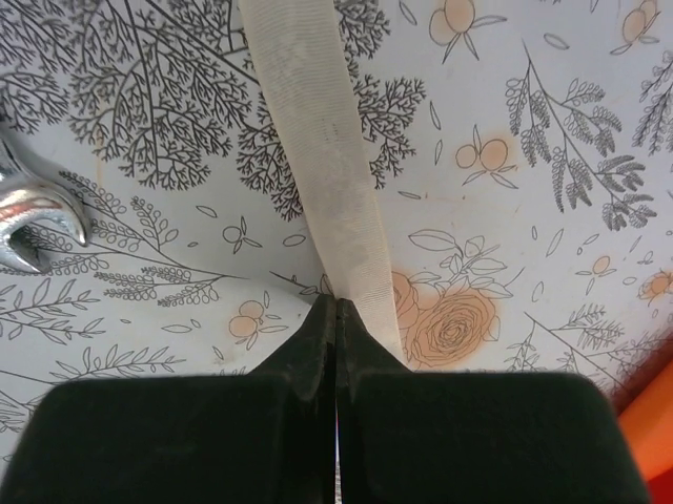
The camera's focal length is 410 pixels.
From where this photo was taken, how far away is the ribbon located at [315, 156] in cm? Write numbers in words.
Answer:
Thirteen centimetres.
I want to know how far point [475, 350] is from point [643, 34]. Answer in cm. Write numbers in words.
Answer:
Fourteen centimetres.
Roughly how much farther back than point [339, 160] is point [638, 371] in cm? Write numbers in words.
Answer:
Twelve centimetres.
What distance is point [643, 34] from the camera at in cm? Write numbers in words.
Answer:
Fourteen centimetres.
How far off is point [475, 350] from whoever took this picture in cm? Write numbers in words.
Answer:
Nineteen centimetres.
